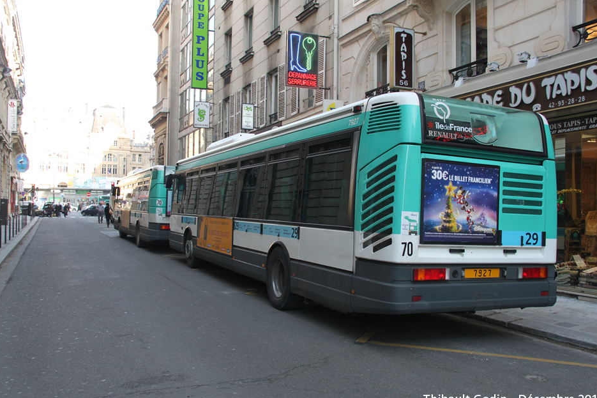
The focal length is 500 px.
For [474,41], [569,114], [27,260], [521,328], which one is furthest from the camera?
[27,260]

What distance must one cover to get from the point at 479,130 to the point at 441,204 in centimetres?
104

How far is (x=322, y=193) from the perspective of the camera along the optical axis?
22.1 ft

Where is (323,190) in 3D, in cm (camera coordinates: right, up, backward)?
(34, 12, -672)

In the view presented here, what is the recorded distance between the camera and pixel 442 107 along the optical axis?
5647 millimetres

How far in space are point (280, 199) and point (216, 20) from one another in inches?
961

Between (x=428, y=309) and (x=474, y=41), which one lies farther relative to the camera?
(x=474, y=41)

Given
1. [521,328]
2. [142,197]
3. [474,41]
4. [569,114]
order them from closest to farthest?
1. [521,328]
2. [569,114]
3. [474,41]
4. [142,197]

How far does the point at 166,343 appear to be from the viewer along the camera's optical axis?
5.57 metres

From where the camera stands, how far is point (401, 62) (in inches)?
482

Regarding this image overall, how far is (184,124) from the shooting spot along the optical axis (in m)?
37.3

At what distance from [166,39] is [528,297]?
43469mm

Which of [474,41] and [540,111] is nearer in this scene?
[540,111]

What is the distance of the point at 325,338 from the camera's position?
5968 mm

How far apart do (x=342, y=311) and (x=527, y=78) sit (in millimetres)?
6146

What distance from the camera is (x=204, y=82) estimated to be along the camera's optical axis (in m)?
29.2

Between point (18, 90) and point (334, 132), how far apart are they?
46012 millimetres

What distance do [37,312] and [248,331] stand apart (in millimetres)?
3303

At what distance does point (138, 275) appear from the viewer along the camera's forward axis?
36.1ft

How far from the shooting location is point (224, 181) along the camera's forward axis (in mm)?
10678

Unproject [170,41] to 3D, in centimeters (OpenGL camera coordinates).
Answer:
(-1060, 1303, -4093)

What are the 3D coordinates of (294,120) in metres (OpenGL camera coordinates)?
(-0.15, 3.11, -19.60)
